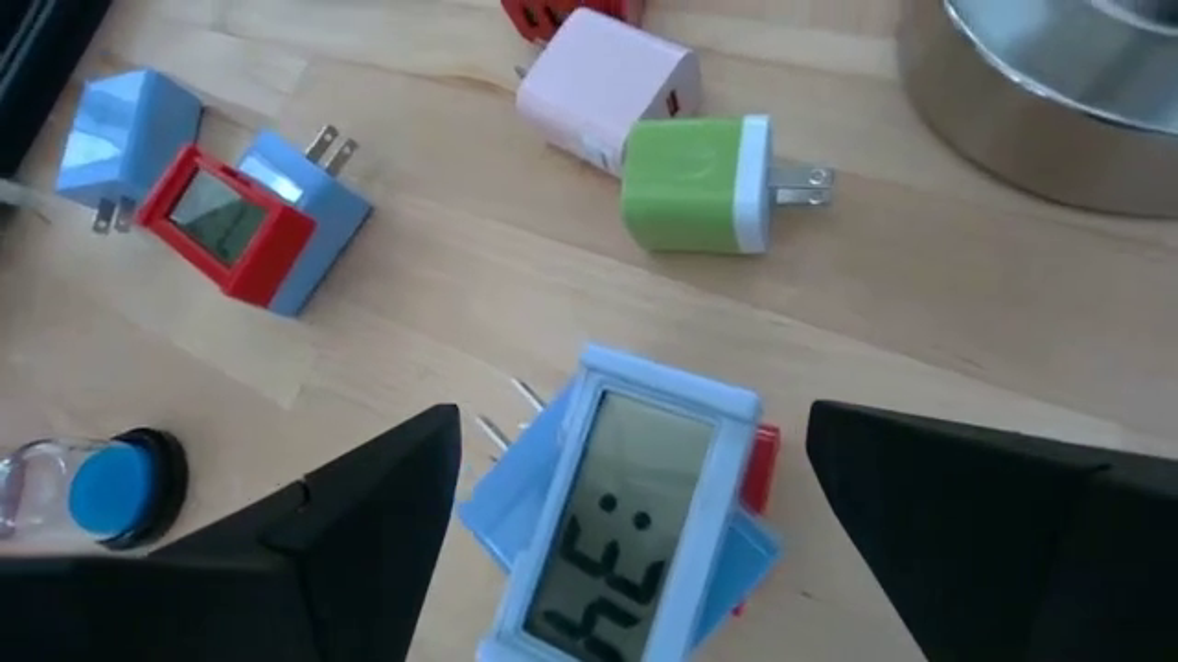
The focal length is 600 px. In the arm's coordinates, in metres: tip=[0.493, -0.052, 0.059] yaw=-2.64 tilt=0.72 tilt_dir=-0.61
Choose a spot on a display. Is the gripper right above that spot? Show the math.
Display: pixel (623, 515)
Where the gripper would land: (645, 431)
Gap right in the picture ~ -0.005 m
Gap up in the picture ~ -0.014 m
Picture right, in the arm's axes = (cos(yaw), sin(yaw)) = (cos(-2.64), sin(-2.64)) = (-0.877, -0.481)
Picture up, in the arm's axes = (-sin(yaw), cos(yaw)) = (0.481, -0.877)
Move = gap right * picture right + gap up * picture up = -0.005 * (-0.877, -0.481) + (-0.014) * (0.481, -0.877) = (-0.002, 0.015) m
Target = tip + move = (0.493, -0.052) + (-0.002, 0.015) = (0.491, -0.037) m
Length of the move = sqrt((-0.002)**2 + 0.015**2) = 0.015 m
Lined up (within 0.02 m)? 0.015 < 0.02, so yes
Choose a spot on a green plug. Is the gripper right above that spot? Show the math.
Green plug: pixel (705, 184)
Where the gripper would land: (645, 431)
Gap right in the picture ~ 0.008 m
Gap up in the picture ~ 0.067 m
Picture right, in the arm's axes = (cos(yaw), sin(yaw)) = (cos(-2.64), sin(-2.64)) = (-0.877, -0.481)
Picture up, in the arm's axes = (-sin(yaw), cos(yaw)) = (0.481, -0.877)
Move = gap right * picture right + gap up * picture up = 0.008 * (-0.877, -0.481) + 0.067 * (0.481, -0.877) = (0.025, -0.063) m
Target = tip + move = (0.493, -0.052) + (0.025, -0.063) = (0.518, -0.115) m
Length of the move = sqrt(0.025**2 + (-0.063)**2) = 0.068 m
Lined up (within 0.02 m)? 0.068 >= 0.02, so no
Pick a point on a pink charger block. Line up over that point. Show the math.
Pink charger block: pixel (612, 76)
Where the gripper would land: (645, 431)
Gap right in the picture ~ -0.019 m
Gap up in the picture ~ 0.112 m
Picture right, in the arm's axes = (cos(yaw), sin(yaw)) = (cos(-2.64), sin(-2.64)) = (-0.877, -0.481)
Picture up, in the arm's axes = (-sin(yaw), cos(yaw)) = (0.481, -0.877)
Move = gap right * picture right + gap up * picture up = -0.019 * (-0.877, -0.481) + 0.112 * (0.481, -0.877) = (0.071, -0.089) m
Target = tip + move = (0.493, -0.052) + (0.071, -0.089) = (0.564, -0.141) m
Length of the move = sqrt(0.071**2 + (-0.089)**2) = 0.114 m
Lined up already (within 0.02 m)? 0.114 >= 0.02, so no
